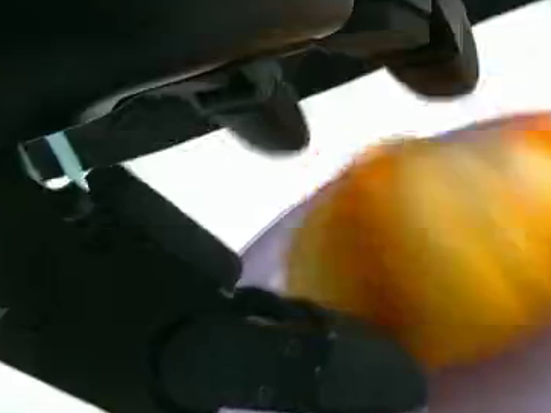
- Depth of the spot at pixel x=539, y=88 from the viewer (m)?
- It's about 0.331m away.
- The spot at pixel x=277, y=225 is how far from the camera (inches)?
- It's roughly 10.3in from the lens.
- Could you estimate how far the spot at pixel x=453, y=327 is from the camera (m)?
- Around 0.135m.
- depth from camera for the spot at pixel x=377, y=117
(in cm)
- I'd estimate 38.3cm.
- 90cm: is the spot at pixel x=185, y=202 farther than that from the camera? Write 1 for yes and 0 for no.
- 0
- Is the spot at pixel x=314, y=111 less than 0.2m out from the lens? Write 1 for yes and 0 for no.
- 0
